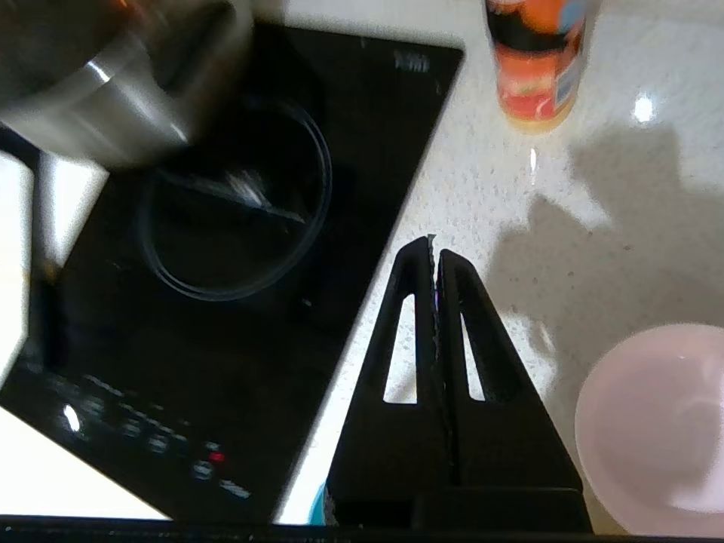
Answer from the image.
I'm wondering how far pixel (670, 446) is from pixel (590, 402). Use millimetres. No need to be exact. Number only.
52

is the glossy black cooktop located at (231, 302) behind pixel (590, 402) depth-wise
yes

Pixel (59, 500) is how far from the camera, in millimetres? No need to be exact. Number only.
401

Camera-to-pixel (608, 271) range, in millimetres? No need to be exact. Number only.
319

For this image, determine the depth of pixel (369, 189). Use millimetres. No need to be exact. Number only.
386

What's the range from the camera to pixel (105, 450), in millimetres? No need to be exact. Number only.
394

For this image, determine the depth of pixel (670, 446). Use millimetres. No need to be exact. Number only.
275

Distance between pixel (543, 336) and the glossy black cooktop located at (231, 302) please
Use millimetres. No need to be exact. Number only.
238

